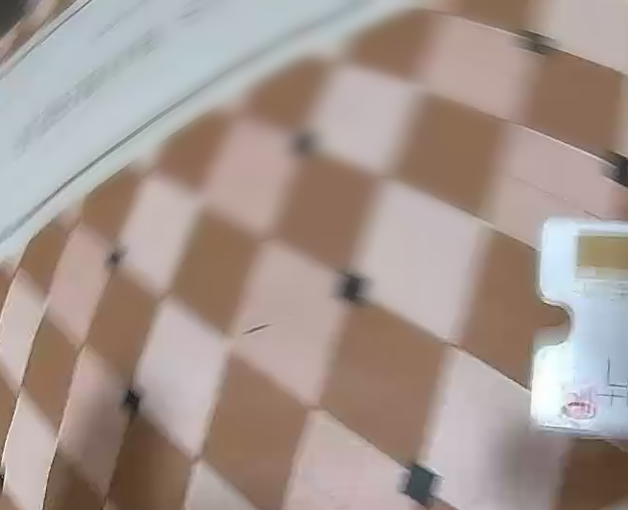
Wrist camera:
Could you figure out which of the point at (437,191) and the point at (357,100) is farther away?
The point at (357,100).

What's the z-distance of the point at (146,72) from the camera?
About 372 mm.

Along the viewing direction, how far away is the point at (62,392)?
About 291 mm.

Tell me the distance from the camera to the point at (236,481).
About 225 mm.

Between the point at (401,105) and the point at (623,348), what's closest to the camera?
The point at (623,348).

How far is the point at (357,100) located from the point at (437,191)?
About 69 mm.

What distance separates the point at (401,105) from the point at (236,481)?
About 178 mm.

